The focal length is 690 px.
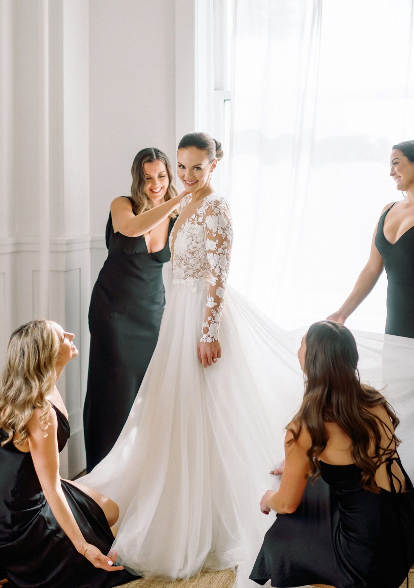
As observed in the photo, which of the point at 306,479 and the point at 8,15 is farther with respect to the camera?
the point at 8,15

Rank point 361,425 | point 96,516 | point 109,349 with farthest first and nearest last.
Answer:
point 109,349 → point 96,516 → point 361,425

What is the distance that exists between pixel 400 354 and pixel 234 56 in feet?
5.47

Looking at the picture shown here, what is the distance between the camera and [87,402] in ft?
10.8

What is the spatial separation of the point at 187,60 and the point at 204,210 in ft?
4.04

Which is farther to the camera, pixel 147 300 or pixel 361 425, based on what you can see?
pixel 147 300

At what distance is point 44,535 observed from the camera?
2307 millimetres

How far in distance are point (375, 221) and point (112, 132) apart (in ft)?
4.71

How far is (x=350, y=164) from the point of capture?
10.8ft

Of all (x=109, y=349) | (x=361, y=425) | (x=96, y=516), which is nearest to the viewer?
(x=361, y=425)

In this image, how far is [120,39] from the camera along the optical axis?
142 inches

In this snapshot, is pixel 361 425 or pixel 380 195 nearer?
pixel 361 425

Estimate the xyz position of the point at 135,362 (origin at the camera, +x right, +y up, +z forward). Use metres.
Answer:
(-0.33, -0.32, 3.22)

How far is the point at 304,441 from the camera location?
6.62ft

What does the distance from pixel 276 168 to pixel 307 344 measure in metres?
1.48

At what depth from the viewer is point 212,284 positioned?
2.60 meters

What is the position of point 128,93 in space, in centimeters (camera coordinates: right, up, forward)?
(-41, 104, 361)

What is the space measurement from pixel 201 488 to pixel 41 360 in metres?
0.75

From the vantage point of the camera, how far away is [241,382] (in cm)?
262

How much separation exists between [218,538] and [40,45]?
7.89ft

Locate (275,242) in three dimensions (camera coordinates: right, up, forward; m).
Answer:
(0.33, 0.25, 3.37)

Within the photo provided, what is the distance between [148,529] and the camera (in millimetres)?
2469

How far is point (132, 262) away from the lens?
10.5 feet
